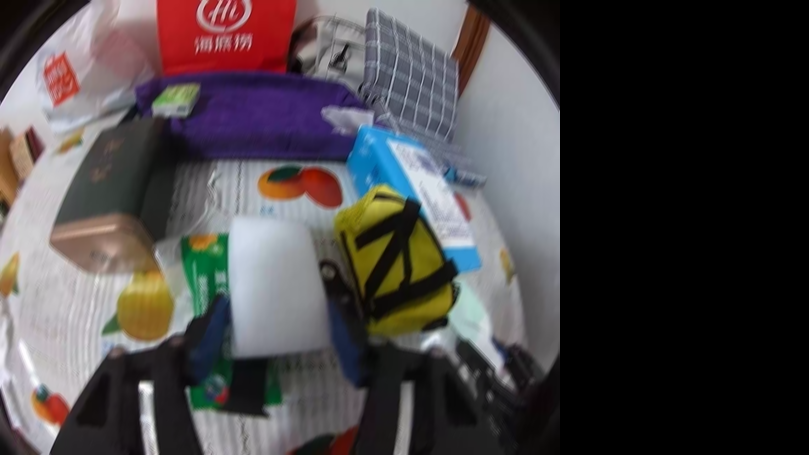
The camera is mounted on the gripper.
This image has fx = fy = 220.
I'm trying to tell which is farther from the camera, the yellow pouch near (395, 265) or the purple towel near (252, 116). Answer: The purple towel
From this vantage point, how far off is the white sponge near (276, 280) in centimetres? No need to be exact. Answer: 12 cm
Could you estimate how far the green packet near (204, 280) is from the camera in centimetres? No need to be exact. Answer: 13 cm
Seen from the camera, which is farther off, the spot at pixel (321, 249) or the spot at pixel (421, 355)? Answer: The spot at pixel (321, 249)
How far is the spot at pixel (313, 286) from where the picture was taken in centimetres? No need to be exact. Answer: 12 cm
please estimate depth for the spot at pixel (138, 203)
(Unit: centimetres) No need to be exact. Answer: 11 cm
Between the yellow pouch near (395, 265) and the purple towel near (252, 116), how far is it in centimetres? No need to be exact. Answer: 25 cm
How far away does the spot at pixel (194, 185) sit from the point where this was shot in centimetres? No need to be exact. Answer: 19 cm
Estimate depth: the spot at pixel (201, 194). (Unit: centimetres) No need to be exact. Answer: 18 cm
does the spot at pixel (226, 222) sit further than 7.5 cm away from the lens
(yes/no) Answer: Yes
